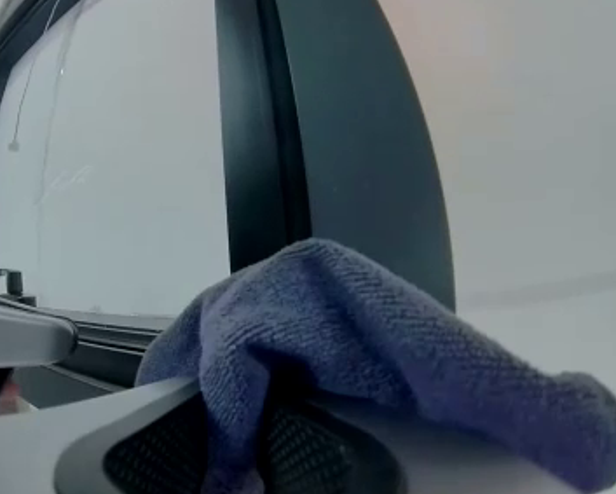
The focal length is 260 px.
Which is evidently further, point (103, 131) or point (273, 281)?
point (103, 131)

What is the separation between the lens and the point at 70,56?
313mm

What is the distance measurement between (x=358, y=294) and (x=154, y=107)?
1.053 feet

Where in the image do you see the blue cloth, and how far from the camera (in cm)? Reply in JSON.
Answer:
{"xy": [376, 353], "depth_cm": 8.3}

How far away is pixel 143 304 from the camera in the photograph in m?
0.240

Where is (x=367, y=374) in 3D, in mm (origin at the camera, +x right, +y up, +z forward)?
(21, -41, 83)

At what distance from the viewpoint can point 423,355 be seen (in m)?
0.075

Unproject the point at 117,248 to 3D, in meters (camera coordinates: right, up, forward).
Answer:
(-0.218, -0.001, 0.252)

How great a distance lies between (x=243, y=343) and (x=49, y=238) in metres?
0.421

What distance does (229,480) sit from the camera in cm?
7.9

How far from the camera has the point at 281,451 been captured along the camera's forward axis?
0.255ft

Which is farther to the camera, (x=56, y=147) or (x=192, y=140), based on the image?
(x=56, y=147)

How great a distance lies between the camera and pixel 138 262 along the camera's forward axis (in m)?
0.245

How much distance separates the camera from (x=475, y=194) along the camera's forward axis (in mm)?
183

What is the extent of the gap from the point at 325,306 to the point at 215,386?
45mm

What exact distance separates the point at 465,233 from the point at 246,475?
191 mm

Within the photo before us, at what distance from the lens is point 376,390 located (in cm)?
8.2

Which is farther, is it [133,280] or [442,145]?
[133,280]
